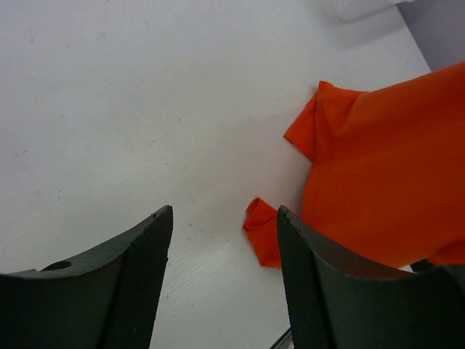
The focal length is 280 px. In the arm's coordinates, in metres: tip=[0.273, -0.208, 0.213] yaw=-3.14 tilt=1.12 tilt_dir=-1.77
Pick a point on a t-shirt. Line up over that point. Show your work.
T-shirt: pixel (385, 174)
Where the gripper would land: (162, 236)
Gap right in the picture: about 0.234 m
Gap up in the picture: about 0.070 m
Picture right, in the arm's axes = (cos(yaw), sin(yaw)) = (cos(-3.14), sin(-3.14)) = (-1.000, -0.002)
Picture up, in the arm's axes = (-sin(yaw), cos(yaw)) = (0.002, -1.000)
Move = gap right * picture right + gap up * picture up = 0.234 * (-1.000, -0.002) + 0.070 * (0.002, -1.000) = (-0.234, -0.070) m
New position = tip + move = (0.273, -0.208) + (-0.234, -0.070) = (0.039, -0.278) m
Distance to move = sqrt((-0.234)^2 + (-0.070)^2) = 0.244 m
Lined up before the move (within 0.02 m)? 0.244 >= 0.02, so no
